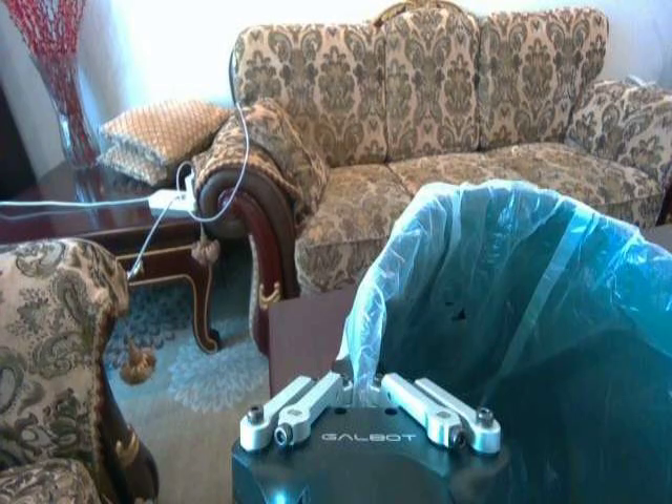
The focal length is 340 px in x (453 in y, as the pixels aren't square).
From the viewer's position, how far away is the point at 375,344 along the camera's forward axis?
6.91 inches

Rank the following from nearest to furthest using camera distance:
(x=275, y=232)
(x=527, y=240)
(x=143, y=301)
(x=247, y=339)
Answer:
(x=527, y=240), (x=275, y=232), (x=247, y=339), (x=143, y=301)

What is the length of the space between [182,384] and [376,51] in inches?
55.79

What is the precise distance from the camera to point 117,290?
0.830 metres

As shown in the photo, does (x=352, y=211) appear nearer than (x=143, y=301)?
Yes

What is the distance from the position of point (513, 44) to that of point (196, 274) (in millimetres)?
1732

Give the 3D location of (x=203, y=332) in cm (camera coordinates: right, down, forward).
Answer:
(-55.1, 22.5, 134.2)

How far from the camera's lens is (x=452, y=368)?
27.3 cm

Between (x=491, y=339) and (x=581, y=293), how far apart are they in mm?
66

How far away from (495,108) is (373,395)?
192.8cm

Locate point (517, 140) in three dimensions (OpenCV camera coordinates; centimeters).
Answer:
(94.5, -47.2, 184.8)

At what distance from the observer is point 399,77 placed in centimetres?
171.7

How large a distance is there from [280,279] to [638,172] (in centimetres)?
160.3

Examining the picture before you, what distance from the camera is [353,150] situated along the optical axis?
1.705m

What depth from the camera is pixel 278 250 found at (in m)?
1.252

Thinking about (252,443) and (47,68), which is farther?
(47,68)

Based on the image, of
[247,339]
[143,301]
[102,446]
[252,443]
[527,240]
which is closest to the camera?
[252,443]

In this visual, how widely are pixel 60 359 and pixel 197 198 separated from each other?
0.570 meters

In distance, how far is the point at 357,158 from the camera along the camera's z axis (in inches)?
67.63

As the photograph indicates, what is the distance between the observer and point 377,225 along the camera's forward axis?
127.4 centimetres

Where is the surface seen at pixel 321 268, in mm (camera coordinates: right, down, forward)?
(-76, 33, 1250)

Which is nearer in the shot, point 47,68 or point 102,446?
point 102,446

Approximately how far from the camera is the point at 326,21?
5.954 ft
